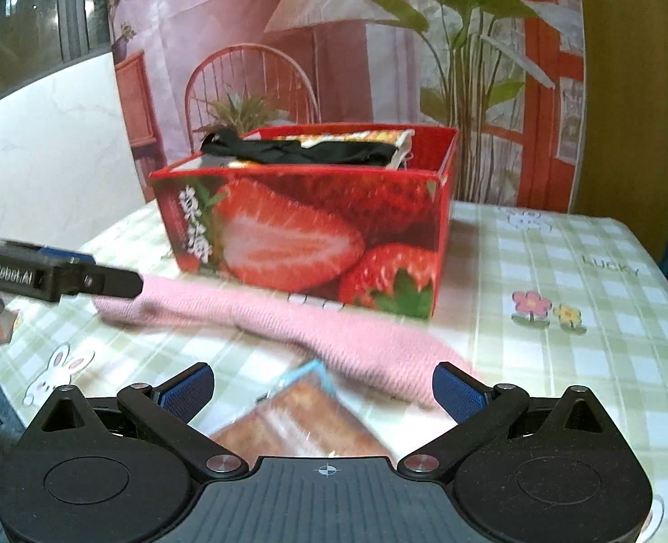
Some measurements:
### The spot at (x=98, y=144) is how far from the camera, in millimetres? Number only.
957

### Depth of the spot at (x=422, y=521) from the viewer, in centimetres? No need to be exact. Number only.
4

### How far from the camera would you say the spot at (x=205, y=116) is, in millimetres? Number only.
767

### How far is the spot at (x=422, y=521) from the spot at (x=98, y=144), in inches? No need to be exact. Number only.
54

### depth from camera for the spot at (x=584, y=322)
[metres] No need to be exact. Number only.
0.25

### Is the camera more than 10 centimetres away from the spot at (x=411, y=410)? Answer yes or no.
Yes

